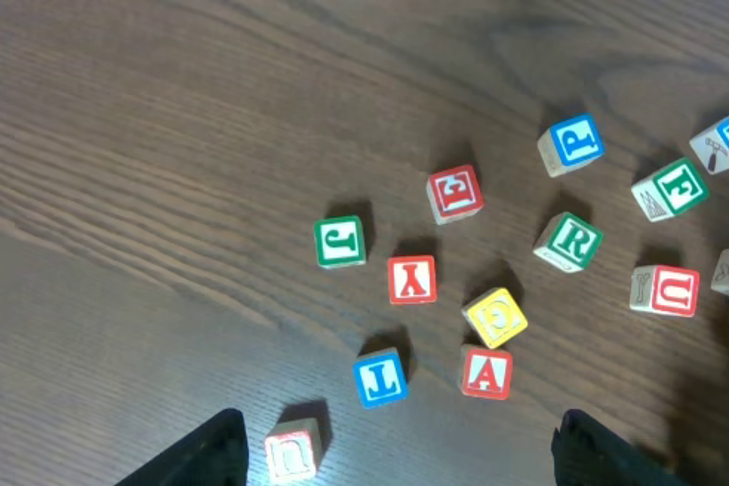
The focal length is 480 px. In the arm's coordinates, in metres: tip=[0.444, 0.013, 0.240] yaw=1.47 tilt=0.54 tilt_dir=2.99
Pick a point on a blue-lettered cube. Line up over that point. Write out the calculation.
Blue-lettered cube: pixel (380, 371)
Where the gripper would land: (385, 342)
Error right in the picture ≈ -0.003 m
Error up in the picture ≈ -0.016 m
Picture right, in the arm's axes = (cos(yaw), sin(yaw)) = (cos(1.47), sin(1.47)) = (0.101, 0.995)
Picture up, in the arm's axes = (-sin(yaw), cos(yaw)) = (-0.995, 0.101)
Move = error right × picture right + error up × picture up = -0.003 × (0.101, 0.995) + (-0.016) × (-0.995, 0.101) = (0.016, -0.005) m
Target = tip + move = (0.444, 0.013) + (0.016, -0.005) = (0.460, 0.008) m
Distance to move = √(0.016² + (-0.005)²) = 0.017 m
Already lined up (within 0.02 m)? 0.017 < 0.02, so yes
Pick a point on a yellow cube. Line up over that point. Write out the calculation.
Yellow cube: pixel (494, 316)
Where the gripper would land: (385, 342)
Error right in the picture ≈ 0.069 m
Error up in the picture ≈ 0.019 m
Picture right, in the arm's axes = (cos(yaw), sin(yaw)) = (cos(1.47), sin(1.47)) = (0.101, 0.995)
Picture up, in the arm's axes = (-sin(yaw), cos(yaw)) = (-0.995, 0.101)
Move = error right × picture right + error up × picture up = 0.069 × (0.101, 0.995) + 0.019 × (-0.995, 0.101) = (-0.012, 0.071) m
Target = tip + move = (0.444, 0.013) + (-0.012, 0.071) = (0.432, 0.084) m
Distance to move = √((-0.012)² + 0.071²) = 0.072 m
Already lined up (within 0.02 m)? 0.072 ≥ 0.02, so no
